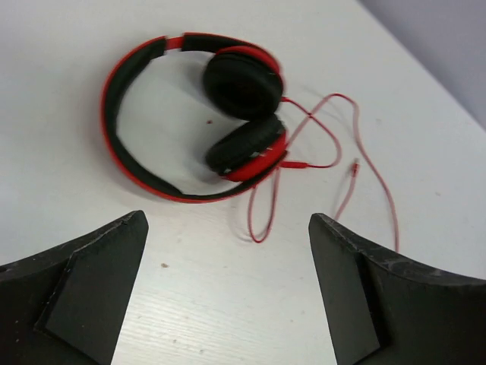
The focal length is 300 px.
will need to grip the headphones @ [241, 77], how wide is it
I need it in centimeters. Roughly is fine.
16 cm.

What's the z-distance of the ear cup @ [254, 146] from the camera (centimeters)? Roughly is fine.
27 cm.

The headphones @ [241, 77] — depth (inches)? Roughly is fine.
11 in.

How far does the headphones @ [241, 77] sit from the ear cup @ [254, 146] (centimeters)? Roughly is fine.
7 cm.

